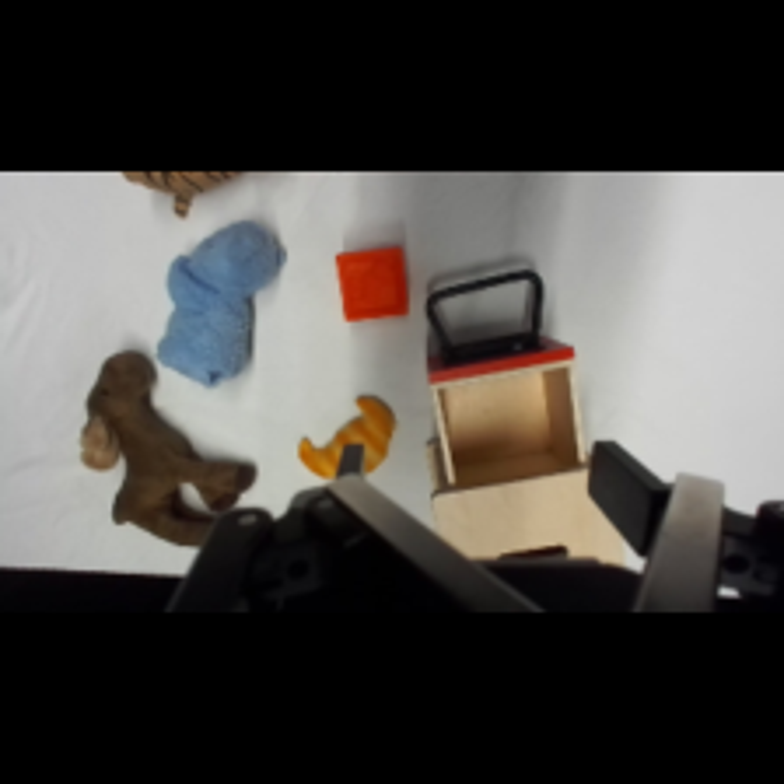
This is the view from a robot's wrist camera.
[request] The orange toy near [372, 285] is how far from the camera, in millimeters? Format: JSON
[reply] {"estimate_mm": 365}
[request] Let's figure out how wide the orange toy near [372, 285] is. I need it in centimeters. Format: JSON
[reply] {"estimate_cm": 5.4}
